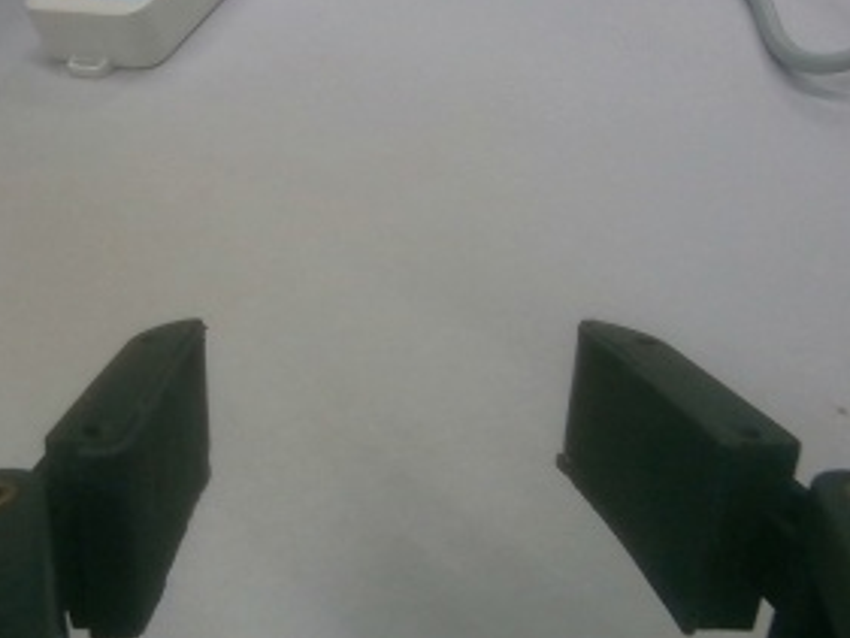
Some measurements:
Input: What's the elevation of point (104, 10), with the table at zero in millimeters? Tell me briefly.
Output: Its height is 26 millimetres.
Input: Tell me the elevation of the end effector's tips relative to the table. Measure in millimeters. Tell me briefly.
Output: I'd estimate 67 millimetres.
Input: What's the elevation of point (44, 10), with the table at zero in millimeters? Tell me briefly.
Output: Its height is 24 millimetres.
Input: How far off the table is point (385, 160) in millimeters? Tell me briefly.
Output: Its height is 0 millimetres.
